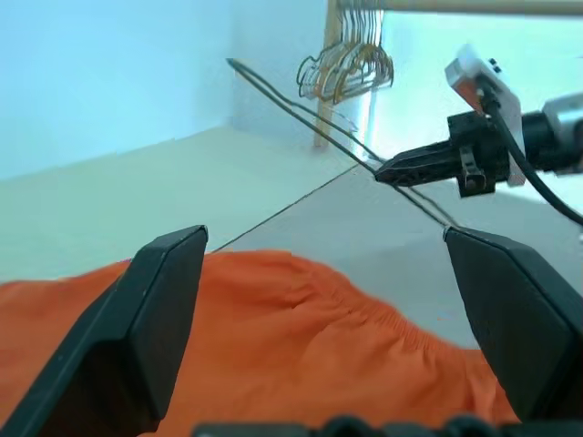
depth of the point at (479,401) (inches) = 9.9
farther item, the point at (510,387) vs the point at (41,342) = point at (41,342)
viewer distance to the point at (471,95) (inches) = 10.2
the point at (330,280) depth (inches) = 13.9
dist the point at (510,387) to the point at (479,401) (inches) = 8.6
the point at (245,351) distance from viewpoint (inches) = 10.7
